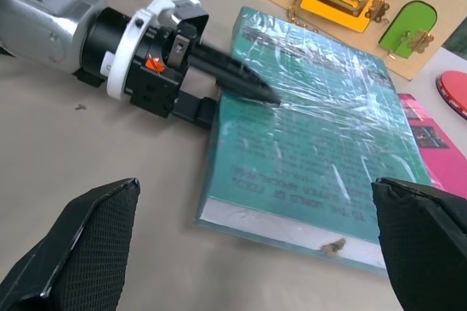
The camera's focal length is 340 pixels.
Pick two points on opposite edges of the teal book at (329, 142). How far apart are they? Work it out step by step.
Actual size: about 14.9 cm
Edge pixels: (218, 116), (425, 166)
Size in the image = sqrt((425 - 218)^2 + (166 - 116)^2) = 213 px
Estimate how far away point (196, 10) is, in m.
0.25
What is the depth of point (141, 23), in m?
0.20
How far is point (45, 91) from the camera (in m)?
0.25
